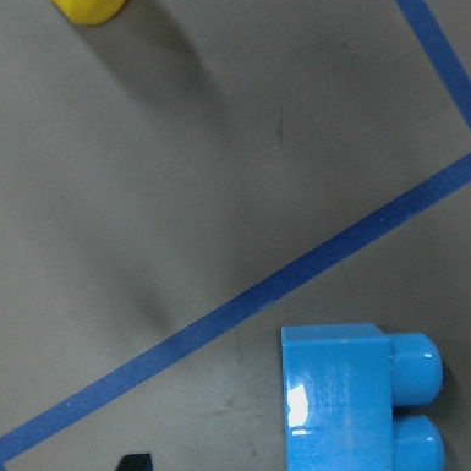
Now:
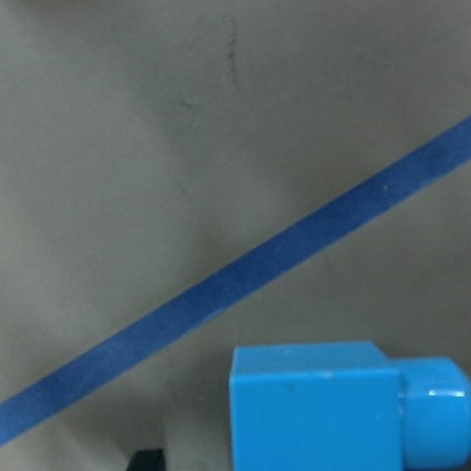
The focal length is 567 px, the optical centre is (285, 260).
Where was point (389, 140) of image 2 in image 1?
[385, 188]
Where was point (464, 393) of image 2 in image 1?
[431, 355]
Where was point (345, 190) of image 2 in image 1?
[355, 221]
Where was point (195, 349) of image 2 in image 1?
[254, 328]
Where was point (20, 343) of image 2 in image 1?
[138, 323]
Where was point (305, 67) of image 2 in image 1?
[328, 140]
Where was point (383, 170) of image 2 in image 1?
[381, 208]
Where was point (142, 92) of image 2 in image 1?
[221, 157]
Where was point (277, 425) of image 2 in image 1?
[313, 372]
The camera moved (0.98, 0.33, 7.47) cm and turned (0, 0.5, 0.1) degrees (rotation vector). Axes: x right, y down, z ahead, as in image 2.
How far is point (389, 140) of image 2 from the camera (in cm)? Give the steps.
In image 1: (385, 188)
Lens distortion: small
Corrected for the turn = (385, 188) rotated by (0, -0.5, -0.1) degrees = (380, 188)
Disparity in y = 188 − 140 = 48 px
Pixels from centre = 188 − 260 = -72 px
Depth = (focal length × move down − pixels from centre × move ahead) ÷ disparity = (567 × 0.33 − (-72) × 7.47) ÷ 48 = (187.11 − (-537.84)) ÷ 48 = 724.95 ÷ 48 = 15.1 cm
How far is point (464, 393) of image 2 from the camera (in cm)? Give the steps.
In image 1: (431, 355)
Lens distortion: small
Corrected for the turn = (431, 355) rotated by (0, -0.5, -0.1) degrees = (426, 355)
Disparity in x = 426 − 464 = -38 px
Pixels from centre = 426 − 285 = 141 px
Depth = (focal length × move right − pixels from centre × move ahead) ÷ disparity = (567 × 0.98 − 141 × 7.47) ÷ (-38) = (555.66 − 1053.27) ÷ (-38) = -497.61 ÷ (-38) = 13.1 cm
